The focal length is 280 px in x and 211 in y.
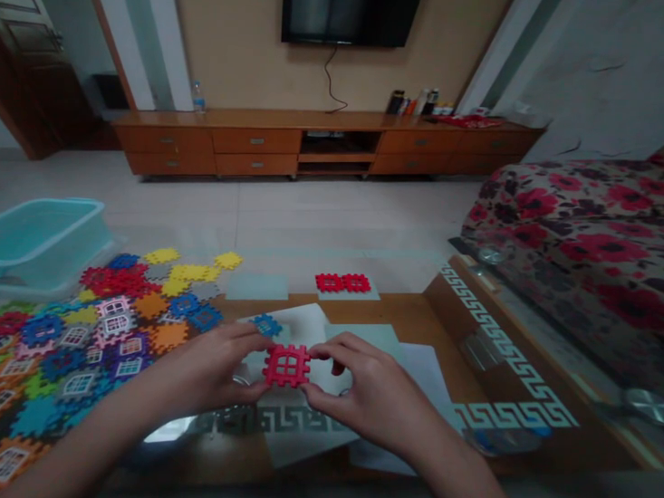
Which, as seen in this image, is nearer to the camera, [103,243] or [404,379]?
[404,379]

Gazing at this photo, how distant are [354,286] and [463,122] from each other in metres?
1.86

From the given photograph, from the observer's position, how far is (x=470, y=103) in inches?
78.75

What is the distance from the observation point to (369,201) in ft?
5.90

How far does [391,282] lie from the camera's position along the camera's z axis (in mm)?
1136

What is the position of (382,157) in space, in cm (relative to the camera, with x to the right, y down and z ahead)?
(31.1, -75.2, 176.0)

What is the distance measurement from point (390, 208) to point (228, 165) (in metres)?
1.06

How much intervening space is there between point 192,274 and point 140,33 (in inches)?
71.21

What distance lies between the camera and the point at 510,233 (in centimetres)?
115.2

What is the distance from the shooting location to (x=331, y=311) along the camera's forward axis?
0.96 metres

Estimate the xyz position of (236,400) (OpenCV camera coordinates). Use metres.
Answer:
(-0.094, 0.196, 0.282)

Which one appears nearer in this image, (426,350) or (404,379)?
(404,379)

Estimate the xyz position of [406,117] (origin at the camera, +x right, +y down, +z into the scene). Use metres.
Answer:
(0.538, -1.271, 2.064)

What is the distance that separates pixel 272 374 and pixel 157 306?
0.928 ft

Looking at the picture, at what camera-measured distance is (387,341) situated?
21.40 inches

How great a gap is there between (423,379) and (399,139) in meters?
1.61

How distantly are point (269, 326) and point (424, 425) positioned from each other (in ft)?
0.97

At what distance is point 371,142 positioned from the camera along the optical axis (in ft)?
6.72

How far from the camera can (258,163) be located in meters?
1.66

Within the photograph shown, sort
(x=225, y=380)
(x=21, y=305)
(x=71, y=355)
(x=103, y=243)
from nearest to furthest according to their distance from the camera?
(x=225, y=380) < (x=71, y=355) < (x=21, y=305) < (x=103, y=243)

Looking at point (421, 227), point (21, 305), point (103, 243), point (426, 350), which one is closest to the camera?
point (21, 305)

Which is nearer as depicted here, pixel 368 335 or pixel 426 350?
pixel 368 335

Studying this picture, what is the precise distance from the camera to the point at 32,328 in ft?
1.30
